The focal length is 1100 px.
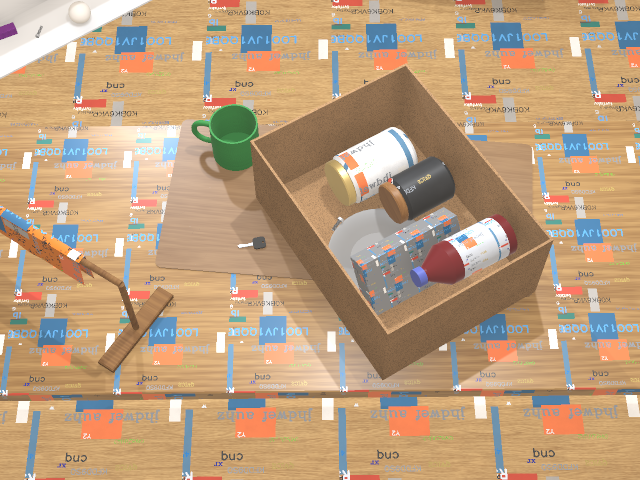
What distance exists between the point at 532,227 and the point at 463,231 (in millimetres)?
106

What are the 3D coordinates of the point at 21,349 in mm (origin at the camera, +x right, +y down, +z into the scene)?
(-479, 176, 1766)

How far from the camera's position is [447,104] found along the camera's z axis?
3.181 metres

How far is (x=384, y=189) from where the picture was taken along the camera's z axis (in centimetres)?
180.9

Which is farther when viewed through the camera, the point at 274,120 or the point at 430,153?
the point at 274,120

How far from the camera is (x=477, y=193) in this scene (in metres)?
1.820

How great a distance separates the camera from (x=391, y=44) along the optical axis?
10.805ft

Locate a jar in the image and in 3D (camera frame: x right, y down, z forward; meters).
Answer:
[369, 165], at (0.082, -0.124, 1.830)

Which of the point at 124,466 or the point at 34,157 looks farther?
the point at 124,466

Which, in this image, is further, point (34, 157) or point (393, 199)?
point (34, 157)

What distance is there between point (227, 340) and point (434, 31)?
1805mm

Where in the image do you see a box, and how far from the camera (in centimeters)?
(399,259), 171.8 centimeters

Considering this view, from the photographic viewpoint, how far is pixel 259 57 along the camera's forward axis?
327.1 cm

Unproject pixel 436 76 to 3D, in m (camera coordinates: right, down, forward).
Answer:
(0.342, -0.480, 3.232)

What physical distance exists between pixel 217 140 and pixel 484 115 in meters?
1.458

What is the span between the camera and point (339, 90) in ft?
10.526

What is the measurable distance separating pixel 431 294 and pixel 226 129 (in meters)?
0.475

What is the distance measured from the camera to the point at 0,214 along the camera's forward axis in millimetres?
1698

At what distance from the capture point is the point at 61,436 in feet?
8.810
